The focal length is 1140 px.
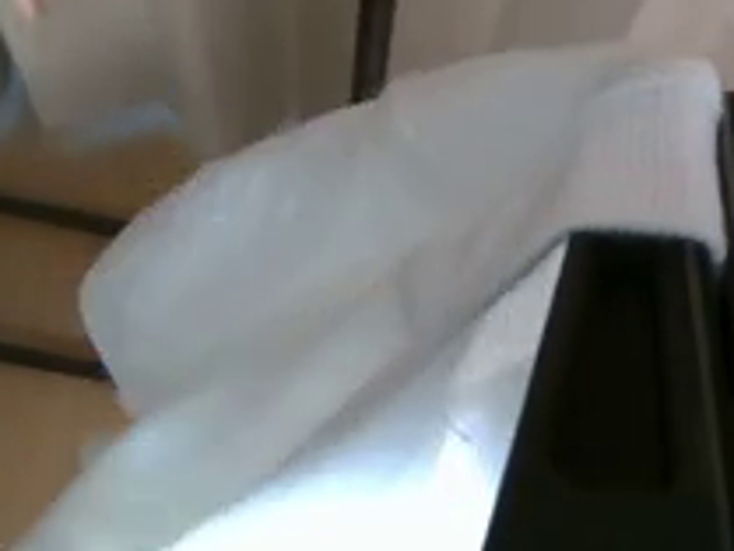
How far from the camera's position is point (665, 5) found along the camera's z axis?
3.037 feet

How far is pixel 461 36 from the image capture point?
112.2 cm

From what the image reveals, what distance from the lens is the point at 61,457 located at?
1.296m

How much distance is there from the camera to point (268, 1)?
44.83 inches

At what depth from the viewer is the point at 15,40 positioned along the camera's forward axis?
1196mm

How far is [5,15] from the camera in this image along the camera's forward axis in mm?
1154

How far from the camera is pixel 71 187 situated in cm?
140.6

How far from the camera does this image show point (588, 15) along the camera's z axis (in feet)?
3.242

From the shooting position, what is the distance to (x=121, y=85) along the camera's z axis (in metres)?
1.331
